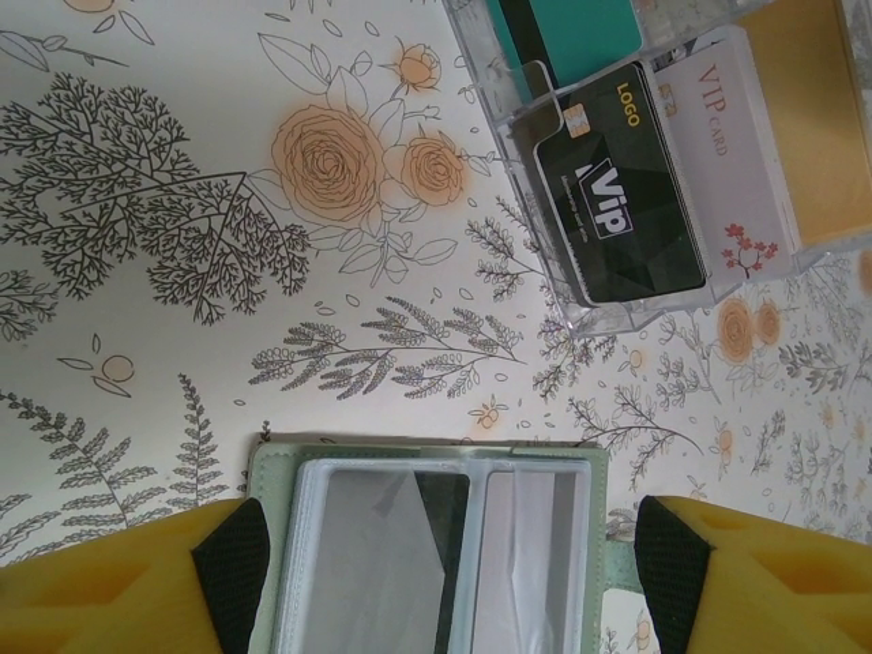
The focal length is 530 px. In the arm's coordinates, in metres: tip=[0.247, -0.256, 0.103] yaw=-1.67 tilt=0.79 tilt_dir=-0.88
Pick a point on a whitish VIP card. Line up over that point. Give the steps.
Whitish VIP card: at (736, 164)
Where the gripper would land: (290, 458)
Error right in the image ~ 0.142 m
Error up in the image ~ 0.101 m
Image right, in the arm's axes = (cos(yaw), sin(yaw)) = (cos(-1.67), sin(-1.67)) = (-0.099, -0.995)
Image up, in the arm's axes = (-sin(yaw), cos(yaw)) = (0.995, -0.099)
Move = error right * image right + error up * image up = 0.142 * (-0.099, -0.995) + 0.101 * (0.995, -0.099) = (0.086, -0.151) m
Goal = tip + move = (0.247, -0.256) + (0.086, -0.151) = (0.333, -0.407) m
Distance to move = sqrt(0.086**2 + (-0.151)**2) = 0.174 m
Already lined up (within 0.02 m)? 0.174 >= 0.02, so no
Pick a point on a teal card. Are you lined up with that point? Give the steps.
Teal card: at (579, 33)
Where the gripper would land: (290, 458)
Error right in the image ~ 0.096 m
Error up in the image ~ 0.152 m
Image right, in the arm's axes = (cos(yaw), sin(yaw)) = (cos(-1.67), sin(-1.67)) = (-0.099, -0.995)
Image up, in the arm's axes = (-sin(yaw), cos(yaw)) = (0.995, -0.099)
Move = error right * image right + error up * image up = 0.096 * (-0.099, -0.995) + 0.152 * (0.995, -0.099) = (0.142, -0.111) m
Goal = tip + move = (0.247, -0.256) + (0.142, -0.111) = (0.389, -0.367) m
Distance to move = sqrt(0.142**2 + (-0.111)**2) = 0.180 m
Lined up (within 0.02 m)? 0.180 >= 0.02, so no
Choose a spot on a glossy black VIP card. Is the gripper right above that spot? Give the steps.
Glossy black VIP card: at (620, 205)
Where the gripper would land: (290, 458)
Error right in the image ~ 0.120 m
Error up in the image ~ 0.091 m
Image right, in the arm's axes = (cos(yaw), sin(yaw)) = (cos(-1.67), sin(-1.67)) = (-0.099, -0.995)
Image up, in the arm's axes = (-sin(yaw), cos(yaw)) = (0.995, -0.099)
Move = error right * image right + error up * image up = 0.120 * (-0.099, -0.995) + 0.091 * (0.995, -0.099) = (0.079, -0.128) m
Goal = tip + move = (0.247, -0.256) + (0.079, -0.128) = (0.326, -0.384) m
Distance to move = sqrt(0.079**2 + (-0.128)**2) = 0.150 m
Lined up (within 0.02 m)? 0.150 >= 0.02, so no
